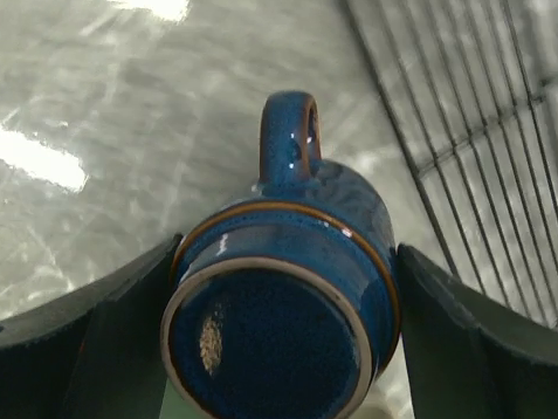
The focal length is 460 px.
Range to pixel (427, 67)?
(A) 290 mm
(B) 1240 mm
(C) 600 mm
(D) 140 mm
(A)
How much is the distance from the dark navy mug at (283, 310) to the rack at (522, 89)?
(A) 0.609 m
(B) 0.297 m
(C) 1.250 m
(B)
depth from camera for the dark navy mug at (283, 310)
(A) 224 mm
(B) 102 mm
(B)
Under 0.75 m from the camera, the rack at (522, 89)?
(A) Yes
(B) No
(A)
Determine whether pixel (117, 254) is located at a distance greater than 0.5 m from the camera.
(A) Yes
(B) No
(B)
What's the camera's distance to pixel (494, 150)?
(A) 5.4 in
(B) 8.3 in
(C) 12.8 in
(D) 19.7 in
(C)
